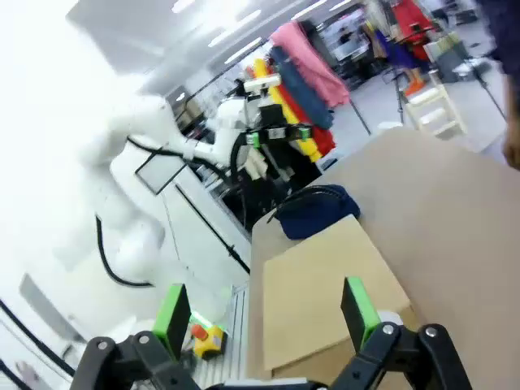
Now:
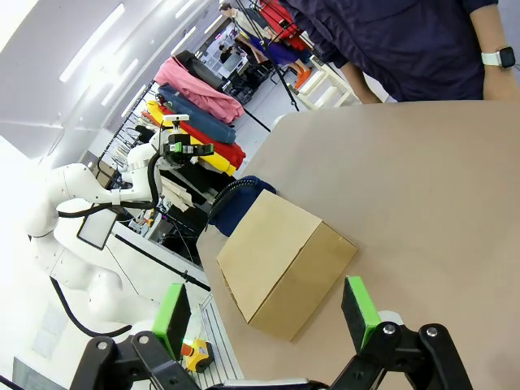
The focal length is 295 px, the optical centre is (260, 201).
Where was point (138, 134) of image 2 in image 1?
[234, 87]
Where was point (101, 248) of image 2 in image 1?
[155, 193]
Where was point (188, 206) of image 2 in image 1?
[259, 176]
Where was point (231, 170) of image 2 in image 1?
[316, 156]
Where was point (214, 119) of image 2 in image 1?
[317, 98]
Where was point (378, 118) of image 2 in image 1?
[503, 184]
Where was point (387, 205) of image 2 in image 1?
[480, 305]
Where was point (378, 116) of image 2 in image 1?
[503, 182]
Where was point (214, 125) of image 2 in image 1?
[314, 104]
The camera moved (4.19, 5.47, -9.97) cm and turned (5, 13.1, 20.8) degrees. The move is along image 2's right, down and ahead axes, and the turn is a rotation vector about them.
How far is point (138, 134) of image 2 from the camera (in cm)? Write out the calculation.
In image 1: (234, 87)
Lens distortion: too large to triangulate
Depth ≈ 196.7 cm
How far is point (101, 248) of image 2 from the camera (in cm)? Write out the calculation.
In image 1: (155, 193)
Lens distortion: too large to triangulate
Depth ≈ 104.3 cm
